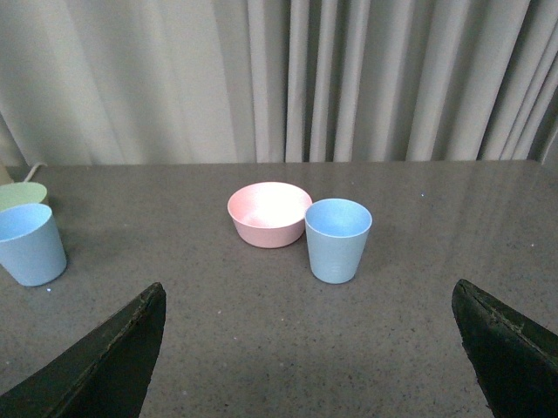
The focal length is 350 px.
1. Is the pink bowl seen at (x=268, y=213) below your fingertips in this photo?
no
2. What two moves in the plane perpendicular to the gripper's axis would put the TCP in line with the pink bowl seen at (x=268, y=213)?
left: 25 millimetres and down: 205 millimetres
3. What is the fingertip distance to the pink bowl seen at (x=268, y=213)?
~447 millimetres
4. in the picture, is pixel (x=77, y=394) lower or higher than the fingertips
lower
